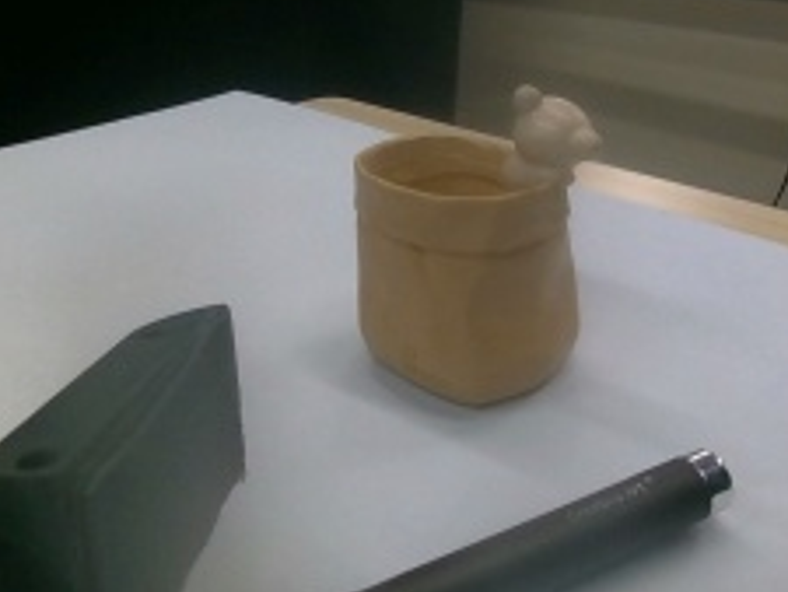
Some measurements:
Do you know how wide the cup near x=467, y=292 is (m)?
0.07 meters

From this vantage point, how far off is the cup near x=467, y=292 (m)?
0.25 meters

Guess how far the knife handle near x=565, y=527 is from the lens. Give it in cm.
20 centimeters

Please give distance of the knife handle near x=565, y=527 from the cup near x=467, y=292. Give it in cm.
8 centimeters

